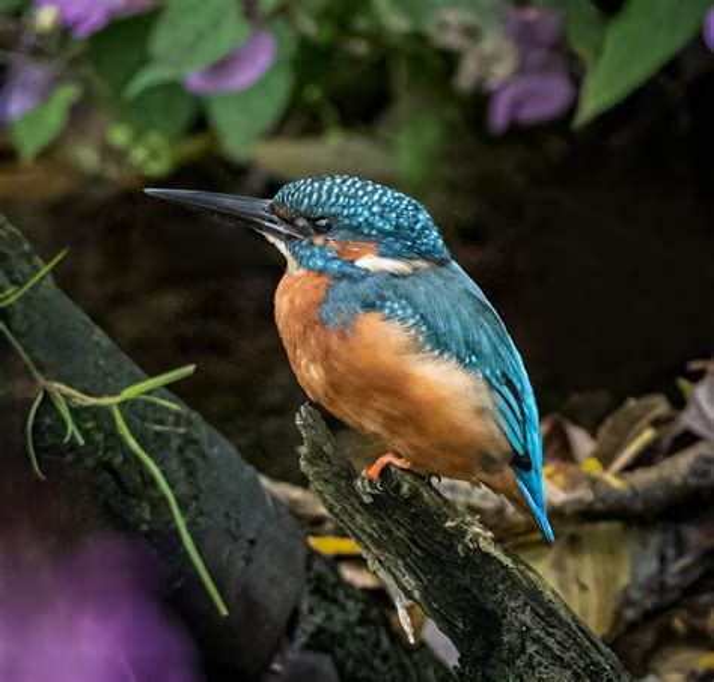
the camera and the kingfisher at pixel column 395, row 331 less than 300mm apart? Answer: no
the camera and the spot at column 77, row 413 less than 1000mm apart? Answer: yes
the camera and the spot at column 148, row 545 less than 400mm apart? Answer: no
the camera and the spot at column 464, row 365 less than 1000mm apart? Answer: yes
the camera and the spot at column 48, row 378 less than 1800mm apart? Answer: yes
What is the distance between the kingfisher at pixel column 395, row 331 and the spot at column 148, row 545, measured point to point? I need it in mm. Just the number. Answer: 158
